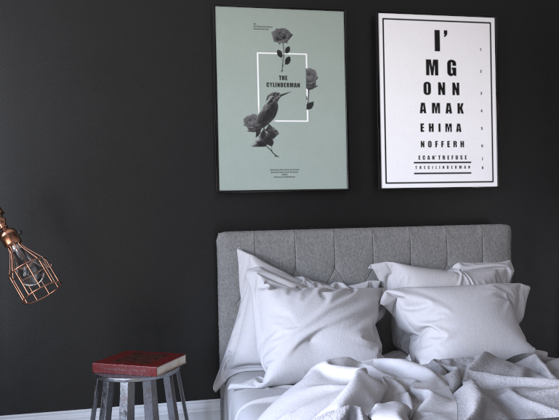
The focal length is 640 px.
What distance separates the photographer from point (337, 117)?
382 centimetres

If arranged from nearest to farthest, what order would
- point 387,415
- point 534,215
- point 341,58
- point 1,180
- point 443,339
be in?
point 387,415 → point 443,339 → point 1,180 → point 341,58 → point 534,215

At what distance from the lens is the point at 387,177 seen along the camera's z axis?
3.86m

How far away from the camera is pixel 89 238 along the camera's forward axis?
3638 millimetres

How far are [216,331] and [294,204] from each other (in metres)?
0.87

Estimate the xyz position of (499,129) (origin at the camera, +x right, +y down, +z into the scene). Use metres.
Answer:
(1.39, -0.51, 4.04)

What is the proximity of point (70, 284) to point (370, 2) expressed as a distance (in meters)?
2.41

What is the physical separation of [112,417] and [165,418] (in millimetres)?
291

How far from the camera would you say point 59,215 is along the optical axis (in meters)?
3.61

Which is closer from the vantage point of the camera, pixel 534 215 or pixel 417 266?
pixel 417 266

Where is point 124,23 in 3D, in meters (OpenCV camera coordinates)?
(-0.87, -1.05, 3.67)

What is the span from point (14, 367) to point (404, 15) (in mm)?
3012

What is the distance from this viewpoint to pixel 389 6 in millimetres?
3920

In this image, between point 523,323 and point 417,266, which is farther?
point 523,323

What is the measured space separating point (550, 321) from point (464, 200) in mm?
984

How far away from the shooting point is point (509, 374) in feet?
8.81

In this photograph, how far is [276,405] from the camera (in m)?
2.43

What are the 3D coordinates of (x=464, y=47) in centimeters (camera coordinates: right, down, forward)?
(114, -100, 395)

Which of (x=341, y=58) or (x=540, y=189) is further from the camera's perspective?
(x=540, y=189)

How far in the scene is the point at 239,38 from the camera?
12.2ft

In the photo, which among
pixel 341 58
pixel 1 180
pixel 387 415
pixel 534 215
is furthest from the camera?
pixel 534 215

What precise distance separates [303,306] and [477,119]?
1.71 m

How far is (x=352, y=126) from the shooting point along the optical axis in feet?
12.7
